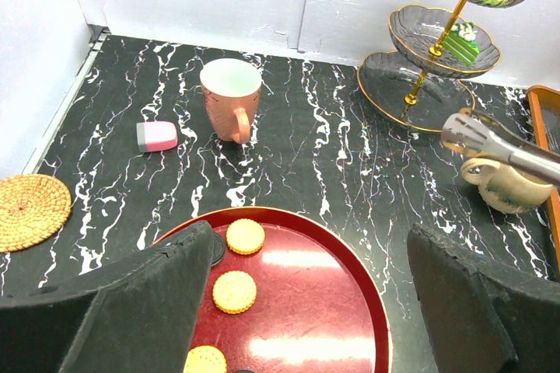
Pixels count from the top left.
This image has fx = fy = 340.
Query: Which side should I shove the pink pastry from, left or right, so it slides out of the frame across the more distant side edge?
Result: left
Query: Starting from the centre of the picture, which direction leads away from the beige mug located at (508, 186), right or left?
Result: left
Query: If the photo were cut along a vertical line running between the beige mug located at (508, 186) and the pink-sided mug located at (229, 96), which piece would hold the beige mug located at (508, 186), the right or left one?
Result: right
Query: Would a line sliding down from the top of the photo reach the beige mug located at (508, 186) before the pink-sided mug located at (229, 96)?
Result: no
